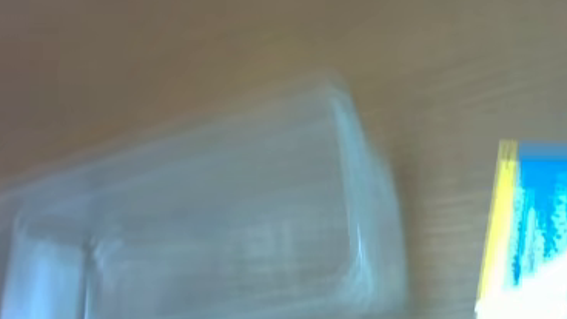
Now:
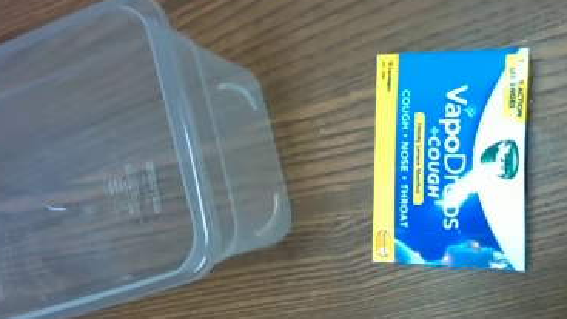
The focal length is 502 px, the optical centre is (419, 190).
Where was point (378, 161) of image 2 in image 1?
[490, 245]
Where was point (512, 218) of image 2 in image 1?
out of view
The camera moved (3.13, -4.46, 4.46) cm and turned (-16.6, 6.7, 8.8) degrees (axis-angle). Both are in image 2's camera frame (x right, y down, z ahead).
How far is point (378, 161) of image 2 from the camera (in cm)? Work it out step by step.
In image 1: (490, 245)
Lens distortion: small
Without the rotation = (490, 245) rotated by (16.6, -6.7, -8.8) degrees = (427, 92)
Disparity in y = 92 - 161 = -69 px
Pixels from centre = 92 - 190 = -98 px
Depth = (focal length · move down - pixels from centre · move ahead) / disparity = (502 · (-4.46) - (-98) · 4.46) / (-69) = (-2238.92 - (-437.08)) / (-69) = -1801.84 / (-69) = 26.1 cm
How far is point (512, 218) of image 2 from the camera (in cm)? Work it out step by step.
In image 1: out of view, so can't triangulate
Estimated depth ≈ 25.0 cm
